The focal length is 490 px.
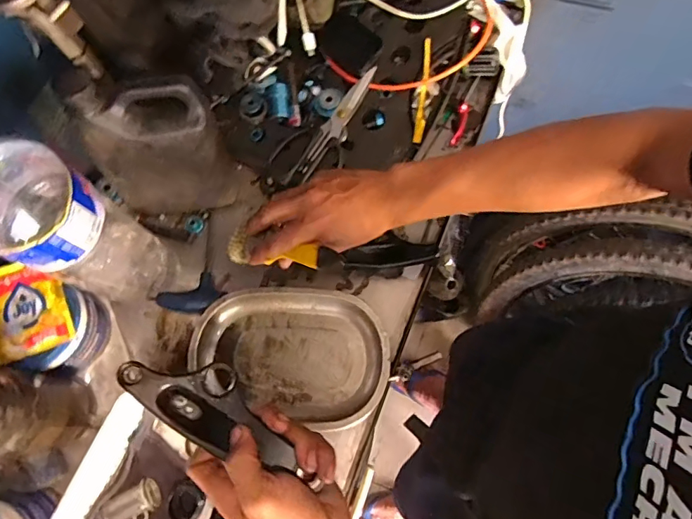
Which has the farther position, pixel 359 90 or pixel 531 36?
pixel 531 36

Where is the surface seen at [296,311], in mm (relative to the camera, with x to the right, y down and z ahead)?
(-59, 62, 576)

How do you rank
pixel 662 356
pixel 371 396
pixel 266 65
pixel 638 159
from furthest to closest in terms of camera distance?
pixel 266 65 → pixel 371 396 → pixel 638 159 → pixel 662 356

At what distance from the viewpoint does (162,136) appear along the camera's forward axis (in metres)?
0.483

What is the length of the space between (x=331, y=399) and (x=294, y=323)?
97 mm

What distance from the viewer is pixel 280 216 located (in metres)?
0.467

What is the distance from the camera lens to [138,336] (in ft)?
1.904

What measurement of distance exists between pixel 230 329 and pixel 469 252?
722mm

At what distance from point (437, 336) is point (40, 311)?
112.8 centimetres

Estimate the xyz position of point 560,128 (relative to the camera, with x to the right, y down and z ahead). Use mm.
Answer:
(187, -115, 425)

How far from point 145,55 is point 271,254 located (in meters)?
0.240

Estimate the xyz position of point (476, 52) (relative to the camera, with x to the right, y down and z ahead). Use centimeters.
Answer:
(16.5, -26.2, 61.5)

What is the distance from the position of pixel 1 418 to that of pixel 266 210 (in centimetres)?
28.3

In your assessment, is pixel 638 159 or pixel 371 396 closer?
pixel 638 159

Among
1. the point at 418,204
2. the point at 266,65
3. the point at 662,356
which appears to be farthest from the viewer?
the point at 266,65

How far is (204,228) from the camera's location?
62.8 cm

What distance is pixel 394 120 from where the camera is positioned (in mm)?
592

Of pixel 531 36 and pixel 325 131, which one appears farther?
pixel 531 36

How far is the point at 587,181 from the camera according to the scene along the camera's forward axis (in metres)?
0.419

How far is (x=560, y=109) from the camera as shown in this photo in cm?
87.7

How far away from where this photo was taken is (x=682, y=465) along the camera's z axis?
0.738 feet

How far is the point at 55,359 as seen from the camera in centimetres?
49.2

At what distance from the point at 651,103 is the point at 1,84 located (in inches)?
35.55
